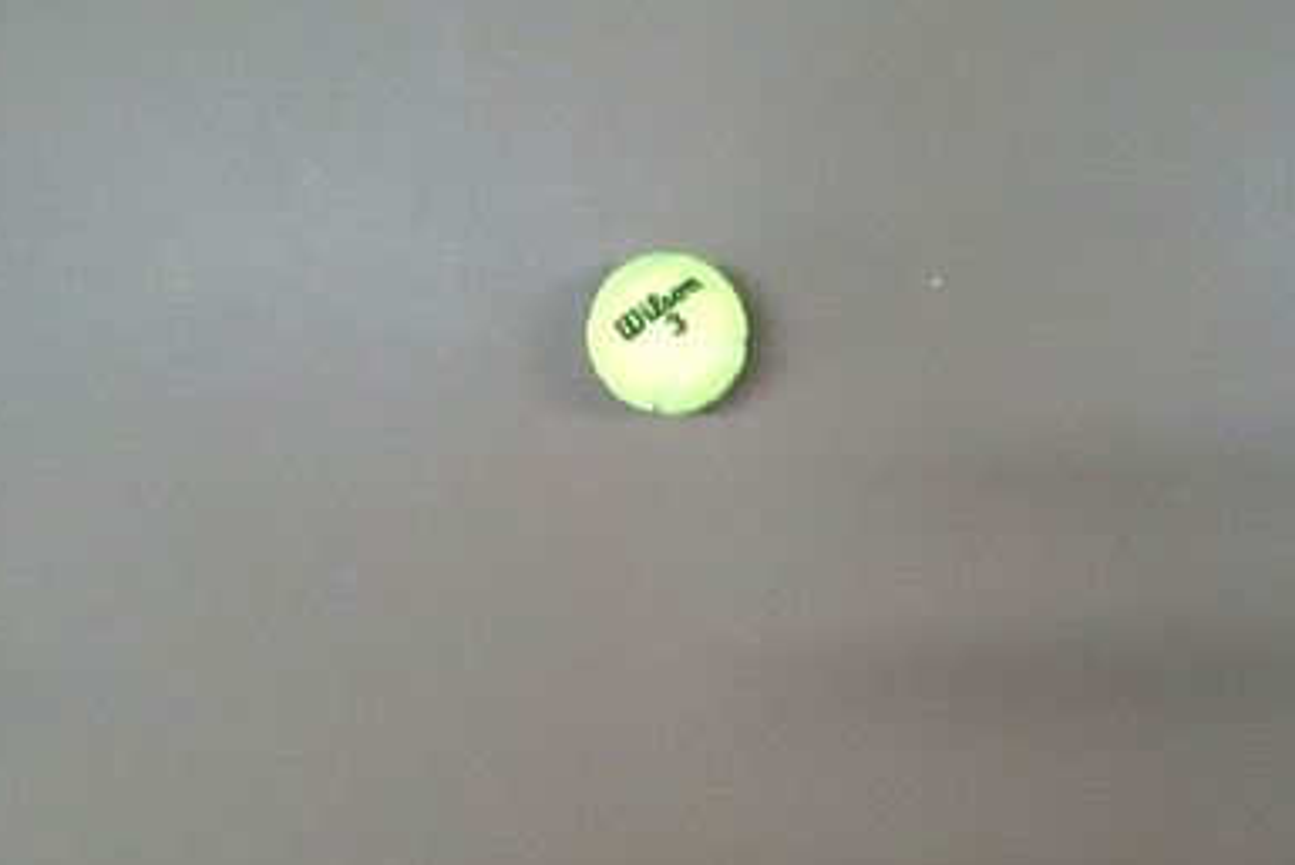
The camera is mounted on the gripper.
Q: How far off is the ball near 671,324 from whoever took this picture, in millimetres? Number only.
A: 537
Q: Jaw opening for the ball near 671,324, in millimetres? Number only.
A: 66
